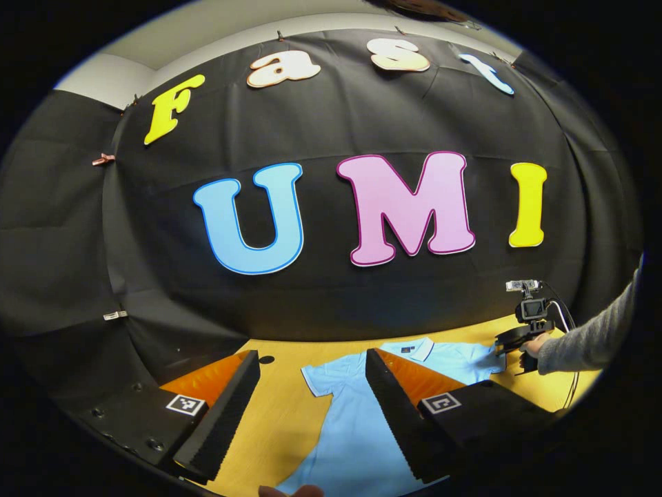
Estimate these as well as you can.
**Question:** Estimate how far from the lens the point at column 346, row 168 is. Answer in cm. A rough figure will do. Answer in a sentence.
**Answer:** I'd estimate 51 cm.

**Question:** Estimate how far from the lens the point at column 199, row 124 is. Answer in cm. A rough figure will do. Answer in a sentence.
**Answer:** I'd estimate 51 cm.

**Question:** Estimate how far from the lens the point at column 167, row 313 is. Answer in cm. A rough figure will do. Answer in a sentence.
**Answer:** I'd estimate 63 cm.

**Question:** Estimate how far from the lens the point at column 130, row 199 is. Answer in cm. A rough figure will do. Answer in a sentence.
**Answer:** I'd estimate 58 cm.

